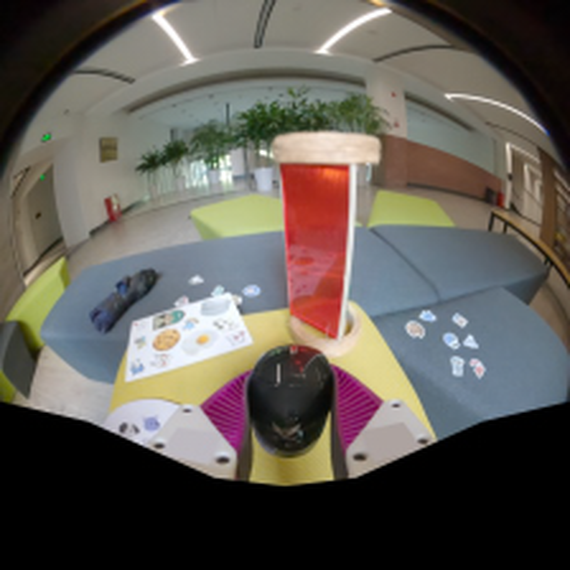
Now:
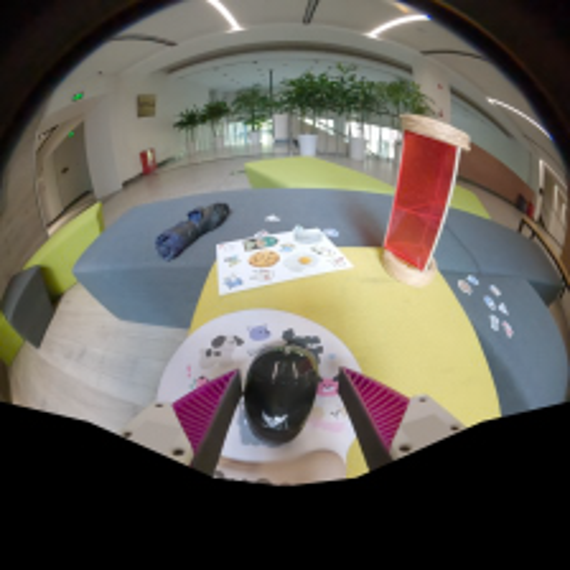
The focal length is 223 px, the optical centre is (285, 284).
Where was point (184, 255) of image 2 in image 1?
[116, 328]
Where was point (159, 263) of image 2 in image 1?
[97, 335]
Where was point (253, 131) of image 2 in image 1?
[212, 169]
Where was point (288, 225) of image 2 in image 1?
[209, 287]
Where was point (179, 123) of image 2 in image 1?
[141, 166]
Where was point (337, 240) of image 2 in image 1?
[253, 302]
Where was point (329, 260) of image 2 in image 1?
[228, 337]
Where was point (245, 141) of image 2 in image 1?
[205, 180]
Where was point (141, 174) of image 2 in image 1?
[106, 222]
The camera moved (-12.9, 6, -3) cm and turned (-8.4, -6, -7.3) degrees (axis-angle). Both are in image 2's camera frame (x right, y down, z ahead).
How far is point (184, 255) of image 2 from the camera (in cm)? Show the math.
Match in image 1: (116, 328)
Lens distortion: too large to triangulate
Depth ≈ 48.6 cm
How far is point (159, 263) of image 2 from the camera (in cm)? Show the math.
Match in image 1: (97, 335)
Lens distortion: too large to triangulate
Depth ≈ 48.0 cm
